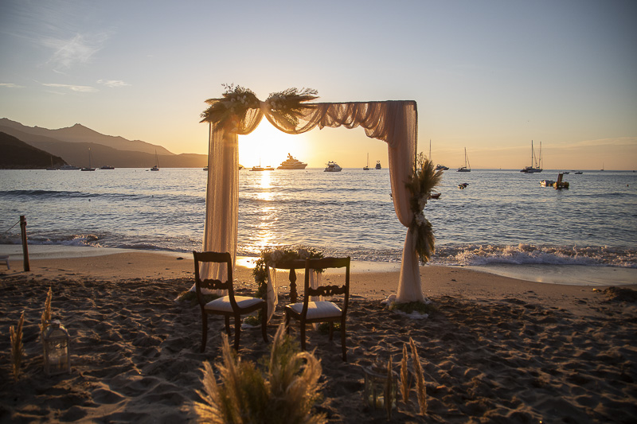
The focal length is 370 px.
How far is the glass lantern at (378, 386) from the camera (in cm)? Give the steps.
Edge pixels: (374, 365), (374, 408)
Physical size ≈ 34.0 cm
Size in the image = 408 - 365 = 43 px
Distance from the camera = focal length · physical size / size in the image = 370 · 34.0 / 43 = 292.6 cm
